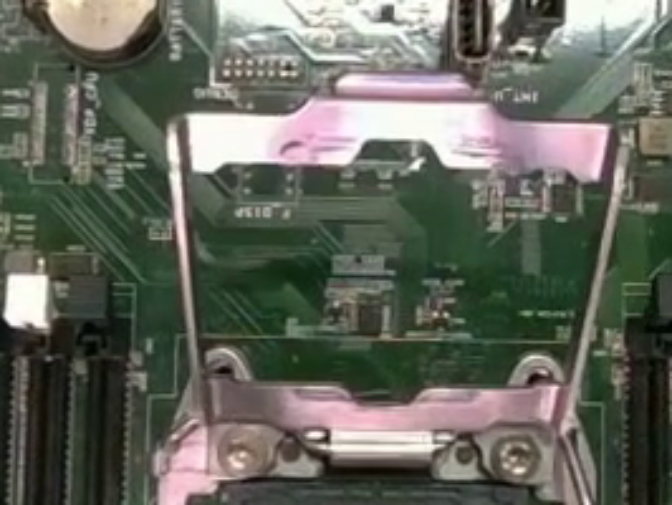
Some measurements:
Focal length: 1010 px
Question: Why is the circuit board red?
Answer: It isn't red; it's green.

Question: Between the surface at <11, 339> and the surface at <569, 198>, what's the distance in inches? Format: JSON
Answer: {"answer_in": 3.9}

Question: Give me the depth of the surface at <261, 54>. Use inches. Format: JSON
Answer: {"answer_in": 7.1}

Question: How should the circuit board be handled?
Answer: By its edges, with static protection.

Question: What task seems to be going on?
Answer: Working on a motherboard's CPU socket.

